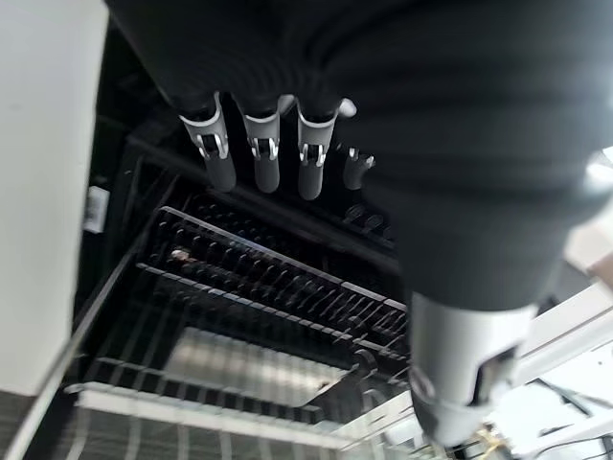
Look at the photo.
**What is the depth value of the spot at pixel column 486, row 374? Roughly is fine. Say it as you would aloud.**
Sixty-nine millimetres

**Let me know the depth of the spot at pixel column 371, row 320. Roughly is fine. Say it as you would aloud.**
Four hundred twenty-six millimetres

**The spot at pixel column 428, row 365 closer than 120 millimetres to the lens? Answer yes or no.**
Yes

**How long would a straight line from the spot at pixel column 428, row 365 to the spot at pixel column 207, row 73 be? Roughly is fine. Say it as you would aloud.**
Ninety-three millimetres

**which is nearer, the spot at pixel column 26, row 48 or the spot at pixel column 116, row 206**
The spot at pixel column 26, row 48

